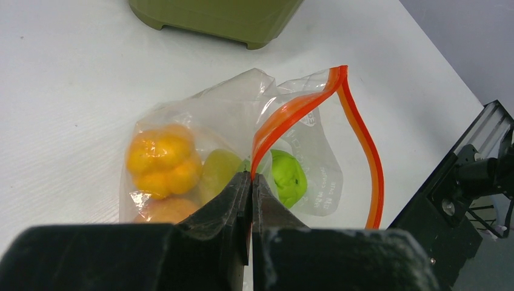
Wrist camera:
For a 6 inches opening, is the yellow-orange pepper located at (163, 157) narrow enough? Yes.
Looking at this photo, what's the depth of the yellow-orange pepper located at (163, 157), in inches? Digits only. 9.9
